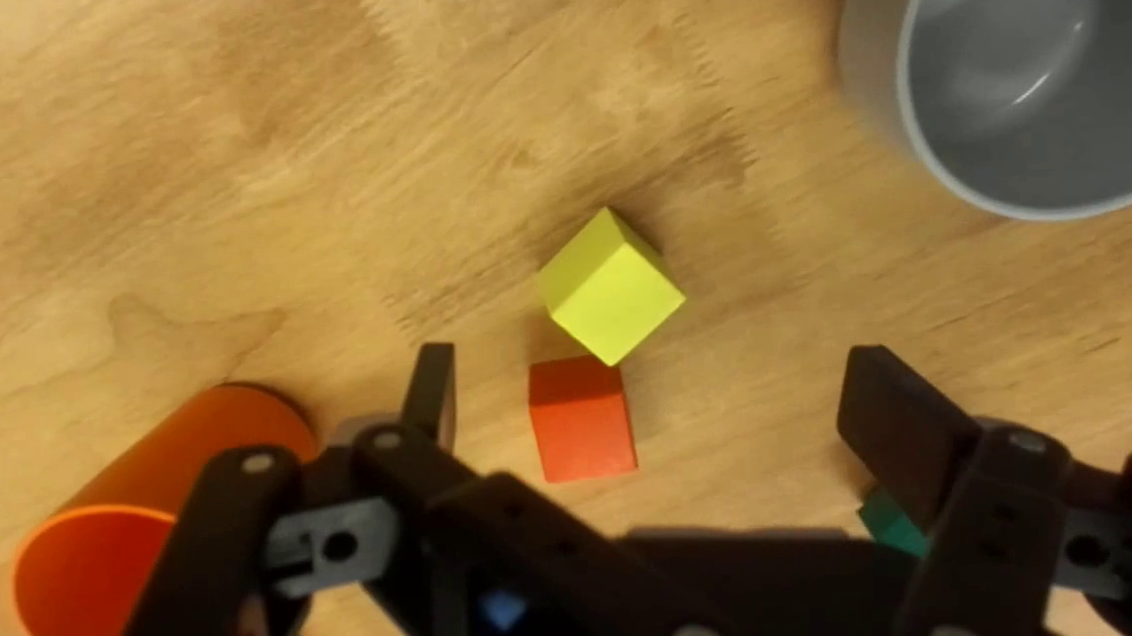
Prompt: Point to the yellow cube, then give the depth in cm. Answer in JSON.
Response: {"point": [616, 302], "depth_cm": 22.2}

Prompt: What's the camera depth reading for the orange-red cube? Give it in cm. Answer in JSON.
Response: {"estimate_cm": 24.5}

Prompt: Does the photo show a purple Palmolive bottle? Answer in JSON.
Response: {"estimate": false}

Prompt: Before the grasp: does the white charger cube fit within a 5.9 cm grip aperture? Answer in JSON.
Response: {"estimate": null}

